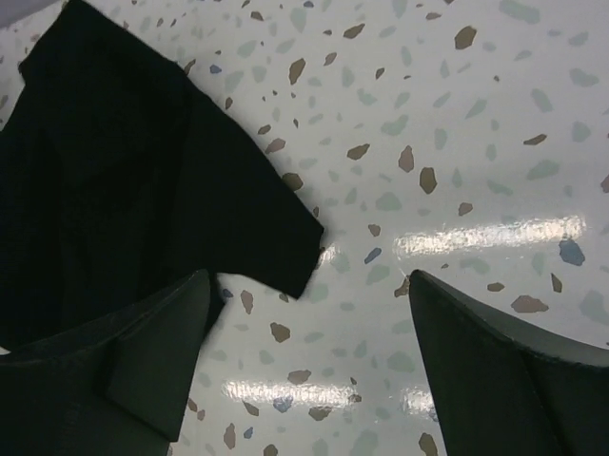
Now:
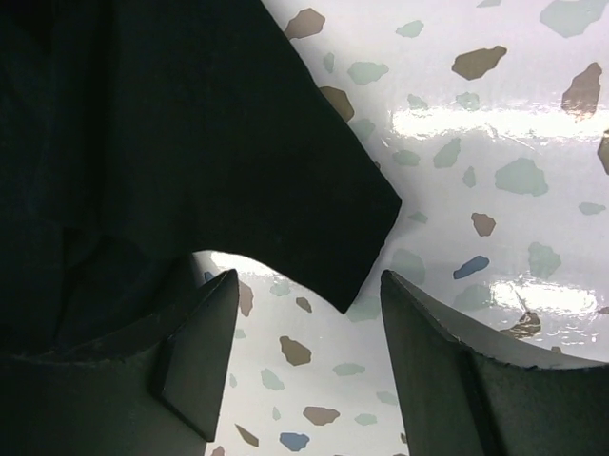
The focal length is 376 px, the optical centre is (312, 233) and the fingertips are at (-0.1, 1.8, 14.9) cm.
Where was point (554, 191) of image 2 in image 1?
[404, 206]
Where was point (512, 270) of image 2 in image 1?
[394, 252]
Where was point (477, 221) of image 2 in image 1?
[371, 229]
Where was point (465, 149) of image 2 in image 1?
[359, 192]
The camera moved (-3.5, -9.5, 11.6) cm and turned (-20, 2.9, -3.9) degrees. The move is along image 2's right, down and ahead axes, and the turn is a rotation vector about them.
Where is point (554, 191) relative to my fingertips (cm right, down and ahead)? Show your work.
Same point in image 1: (404, 206)
Lens distortion: small
With the camera's turn undone = (404, 206) rotated by (20, -2.9, 3.9) degrees = (398, 73)
Shift in x = 398 − 554 = -156 px
Pixels from centre = 398 − 312 = 86 px
Depth = (focal length × move right − pixels from centre × move ahead) / shift = (376 × (-3.5) − 86 × 11.6) / (-156) = (-1316 − 997.6) / (-156) = -2313.6 / (-156) = 14.8 cm
Right of the camera = (x − centre x) × depth / focal length = (554 − 312) × 14.8 / 376 = 9.5 cm
Down from the camera = (y − centre y) × depth / focal length = (191 − 233) × 14.8 / 376 = -1.7 cm
From the fingertips = (right, down, depth) − fingertips = (9.5, -1.7, 14.8) − (-0.1, 1.8, 14.9) = (9.6, -3.5, -0.1) cm
Between the fingers? no
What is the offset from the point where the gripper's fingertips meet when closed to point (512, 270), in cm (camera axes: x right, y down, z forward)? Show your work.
Same point in image 1: (394, 252)
Lens distortion: small
With the camera's turn undone = (394, 252) rotated by (20, -2.9, 3.9) degrees = (380, 123)
Shift in y = 123 − 270 = -147 px
Pixels from centre = 123 − 233 = -110 px
Depth = (focal length × move down − pixels from centre × move ahead) / shift = (376 × (-9.5) − (-110) × 11.6) / (-147) = (-3572 − (-1276)) / (-147) = -2296 / (-147) = 15.6 cm
Right of the camera = (x − centre x) × depth / focal length = (512 − 312) × 15.6 / 376 = 8.3 cm
Down from the camera = (y − centre y) × depth / focal length = (270 − 233) × 15.6 / 376 = 1.5 cm
From the fingertips = (right, down, depth) − fingertips = (8.3, 1.5, 15.6) − (-0.1, 1.8, 14.9) = (8.4, -0.3, 0.7) cm
Between the fingers? no
